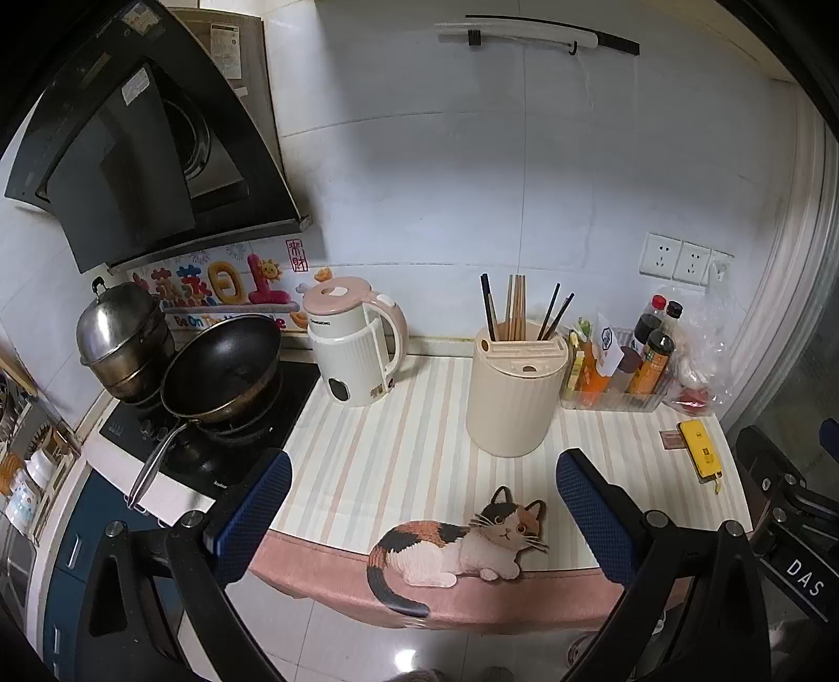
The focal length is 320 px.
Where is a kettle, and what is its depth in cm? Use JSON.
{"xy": [345, 311], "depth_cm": 52.0}
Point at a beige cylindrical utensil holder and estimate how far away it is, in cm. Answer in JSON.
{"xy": [517, 377], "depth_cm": 41.6}
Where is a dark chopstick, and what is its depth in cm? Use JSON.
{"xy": [557, 283], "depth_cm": 59.2}
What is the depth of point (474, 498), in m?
0.49
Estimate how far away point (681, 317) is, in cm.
53.5
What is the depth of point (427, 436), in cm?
59.0
